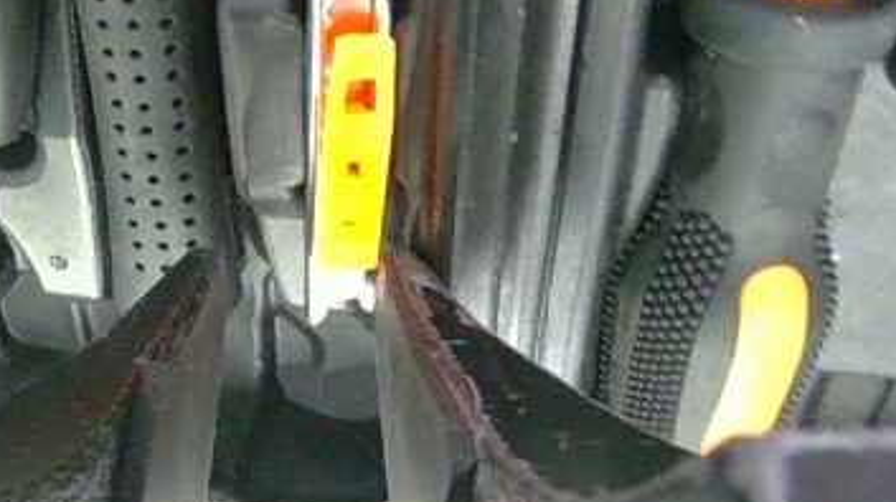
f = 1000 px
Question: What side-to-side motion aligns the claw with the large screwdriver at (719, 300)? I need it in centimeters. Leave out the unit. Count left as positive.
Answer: -5.8

